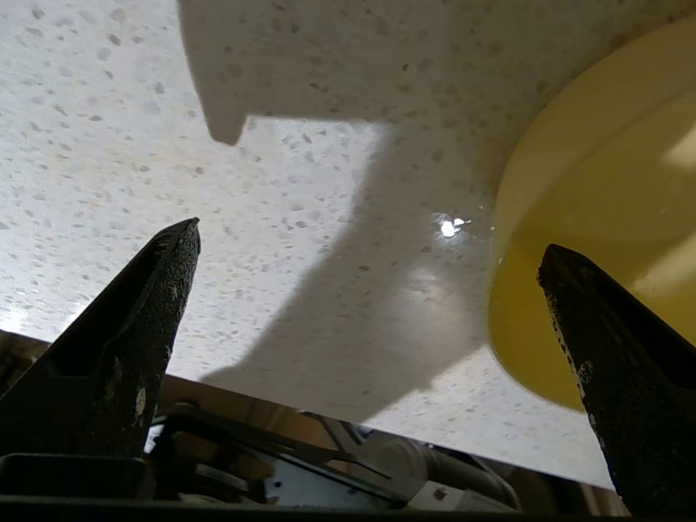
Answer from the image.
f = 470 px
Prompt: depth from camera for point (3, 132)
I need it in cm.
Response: 15.0

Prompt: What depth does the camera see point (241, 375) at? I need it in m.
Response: 0.236

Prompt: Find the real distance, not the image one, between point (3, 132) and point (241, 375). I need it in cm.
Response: 14.5

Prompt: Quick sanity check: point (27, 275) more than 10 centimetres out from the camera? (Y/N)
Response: Y

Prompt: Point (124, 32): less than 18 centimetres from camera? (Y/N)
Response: Y

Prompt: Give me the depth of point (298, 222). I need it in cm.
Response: 17.4

